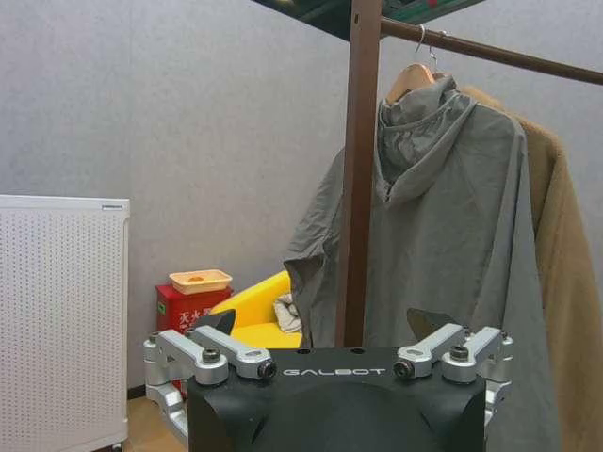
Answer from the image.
Query: What distance is the grey hooded sweatshirt at x=443, y=245 from the camera at? Measure in feet.
Result: 1.8
Query: What distance is point x=103, y=220 from the camera at? Measure in feet.
Result: 4.6
Query: What distance is point x=560, y=319 from the camera at? Measure in feet.
Result: 1.6
